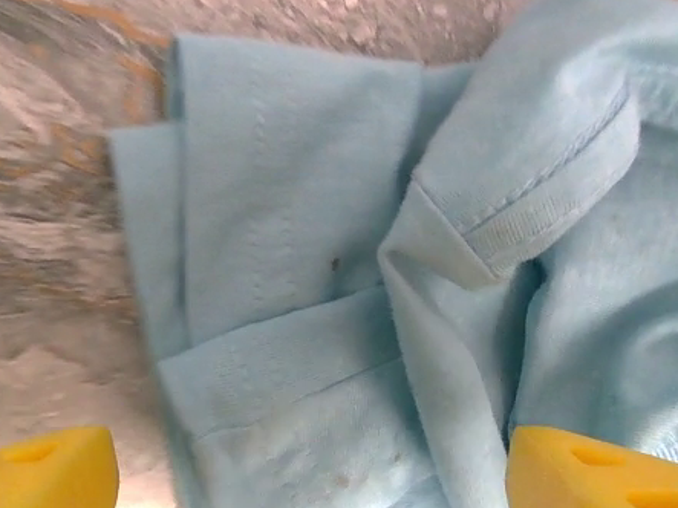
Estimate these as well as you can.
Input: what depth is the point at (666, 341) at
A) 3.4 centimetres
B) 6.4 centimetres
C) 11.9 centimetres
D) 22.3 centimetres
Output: C
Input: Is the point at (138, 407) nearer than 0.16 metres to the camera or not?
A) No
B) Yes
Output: B
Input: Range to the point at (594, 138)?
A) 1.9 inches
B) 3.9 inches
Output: B
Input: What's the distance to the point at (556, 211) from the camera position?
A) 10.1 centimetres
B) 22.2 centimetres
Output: A
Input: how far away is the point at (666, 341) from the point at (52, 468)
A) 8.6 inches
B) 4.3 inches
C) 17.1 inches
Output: B
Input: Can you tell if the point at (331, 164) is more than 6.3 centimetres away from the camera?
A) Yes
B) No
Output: A
